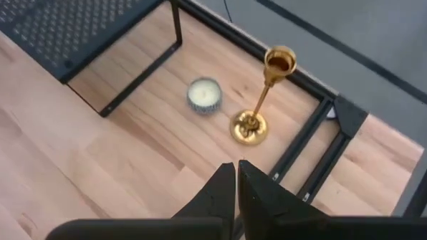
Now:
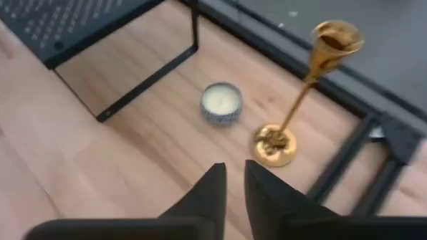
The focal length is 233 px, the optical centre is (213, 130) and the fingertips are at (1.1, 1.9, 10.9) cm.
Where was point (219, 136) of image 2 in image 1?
[204, 122]
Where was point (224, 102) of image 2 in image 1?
[207, 95]
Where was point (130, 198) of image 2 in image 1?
[138, 180]
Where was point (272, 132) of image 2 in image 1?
[247, 118]
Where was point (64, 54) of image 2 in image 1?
[74, 70]
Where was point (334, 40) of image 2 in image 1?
[282, 60]
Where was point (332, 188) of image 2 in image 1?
[294, 160]
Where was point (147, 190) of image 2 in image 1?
[151, 173]
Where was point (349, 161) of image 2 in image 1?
[309, 138]
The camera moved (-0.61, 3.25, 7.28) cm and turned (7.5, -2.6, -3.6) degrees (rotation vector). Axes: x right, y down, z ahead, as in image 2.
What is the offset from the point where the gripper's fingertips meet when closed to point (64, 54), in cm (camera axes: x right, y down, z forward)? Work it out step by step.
Same point in image 1: (74, 70)
Lens distortion: small
Corrected for the turn = (74, 70) rotated by (-7.5, 2.6, 3.6) degrees = (94, 95)
Parallax in y = 95 - 54 = 41 px
Pixels from centre = 95 - 130 = -35 px
Depth = (focal length × move down - pixels from centre × move ahead) / parallax = (233 × 3.25 - (-35) × 7.28) / 41 = (757.25 - (-254.8)) / 41 = 1012.05 / 41 = 24.7 cm
Right of the camera ≈ -16.0 cm
Down from the camera ≈ -8.1 cm
Offset = (right, down, depth) - fingertips = (-16.0, -8.1, 24.7) - (1.1, 1.9, 10.9) = (-17.1, -10.0, 13.8) cm
Between the fingers? no
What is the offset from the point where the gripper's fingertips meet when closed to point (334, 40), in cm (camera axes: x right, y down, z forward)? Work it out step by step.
Same point in image 1: (282, 60)
Lens distortion: small
Corrected for the turn = (282, 60) rotated by (-7.5, 2.6, 3.6) degrees = (295, 96)
Parallax in y = 96 - 40 = 56 px
Pixels from centre = 96 - 130 = -34 px
Depth = (focal length × move down - pixels from centre × move ahead) / parallax = (233 × 3.25 - (-34) × 7.28) / 56 = (757.25 - (-247.52)) / 56 = 1004.77 / 56 = 17.9 cm
Right of the camera = (x - centre x) × depth / focal length = (334 - 213) × 17.9 / 233 = 9.3 cm
Down from the camera = (y - centre y) × depth / focal length = (40 - 130) × 17.9 / 233 = -6.9 cm
Offset = (right, down, depth) - fingertips = (9.3, -6.9, 17.9) - (1.1, 1.9, 10.9) = (8.2, -8.8, 7.0) cm
Between the fingers? no
